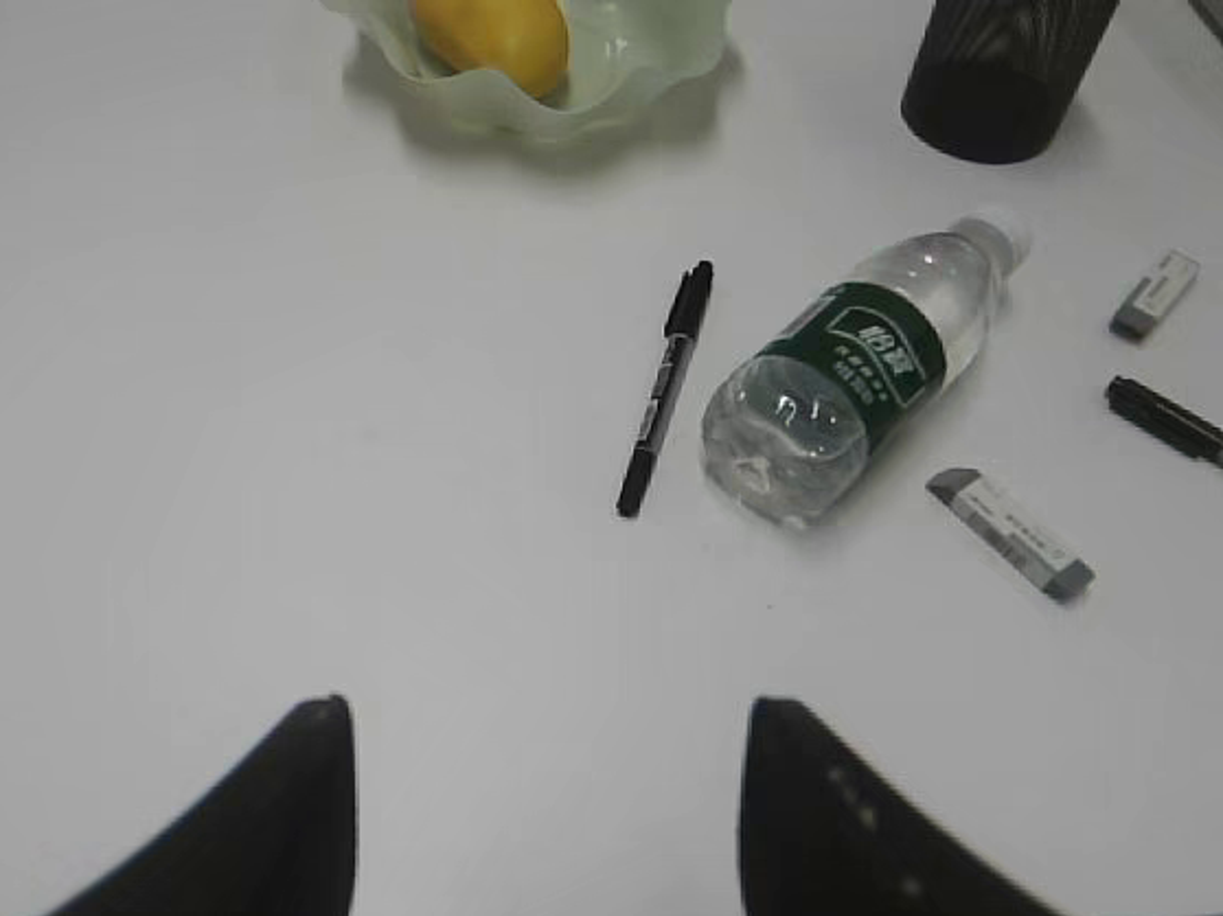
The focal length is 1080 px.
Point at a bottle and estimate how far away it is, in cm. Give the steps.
Pixel: (796, 421)
Opposite edges: (817, 301), (921, 405)
Span in the image = √((921 − 817)² + (405 − 301)²) = 147 px
Real span ≈ 5.4 cm
Depth = focal length × real span / span in the image = 1080 × 5.4 / 147 = 39.7 cm
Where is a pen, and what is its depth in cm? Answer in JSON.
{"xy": [684, 318], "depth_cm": 46.0}
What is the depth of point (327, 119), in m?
0.55
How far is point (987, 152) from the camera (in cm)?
53.4
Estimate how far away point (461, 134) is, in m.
0.55
